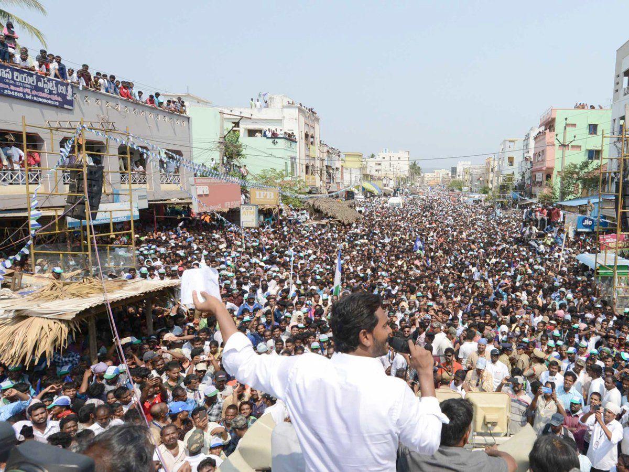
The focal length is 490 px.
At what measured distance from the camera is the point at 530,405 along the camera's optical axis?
5301 millimetres

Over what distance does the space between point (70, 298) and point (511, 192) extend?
52.8 metres

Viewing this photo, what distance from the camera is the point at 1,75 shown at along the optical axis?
12875mm

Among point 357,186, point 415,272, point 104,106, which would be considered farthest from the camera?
point 357,186

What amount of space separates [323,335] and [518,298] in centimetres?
493

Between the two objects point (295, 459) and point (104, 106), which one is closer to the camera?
point (295, 459)

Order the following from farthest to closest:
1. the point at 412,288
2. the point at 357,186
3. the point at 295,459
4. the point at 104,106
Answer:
1. the point at 357,186
2. the point at 104,106
3. the point at 412,288
4. the point at 295,459

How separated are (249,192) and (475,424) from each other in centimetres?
2246

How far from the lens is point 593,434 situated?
4.72m

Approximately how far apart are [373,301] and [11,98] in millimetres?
14823

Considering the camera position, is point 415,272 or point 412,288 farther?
point 415,272

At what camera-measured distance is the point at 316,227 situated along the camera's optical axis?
2509 centimetres

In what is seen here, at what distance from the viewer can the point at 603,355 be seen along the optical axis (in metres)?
6.45

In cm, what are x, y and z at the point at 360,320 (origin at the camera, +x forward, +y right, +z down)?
(177, 16, 30)

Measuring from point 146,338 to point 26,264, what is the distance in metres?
5.60

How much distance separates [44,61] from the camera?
1445 centimetres

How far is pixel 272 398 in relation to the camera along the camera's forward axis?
5.33 metres

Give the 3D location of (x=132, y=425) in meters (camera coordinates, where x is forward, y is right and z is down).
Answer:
(1.47, -0.54, 0.56)

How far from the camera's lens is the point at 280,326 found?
840 centimetres

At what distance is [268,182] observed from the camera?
31.9 meters

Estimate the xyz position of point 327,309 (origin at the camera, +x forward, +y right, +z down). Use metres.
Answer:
(9.84, 0.27, 1.45)

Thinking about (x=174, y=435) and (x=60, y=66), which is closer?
(x=174, y=435)

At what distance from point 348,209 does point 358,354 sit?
28274 millimetres
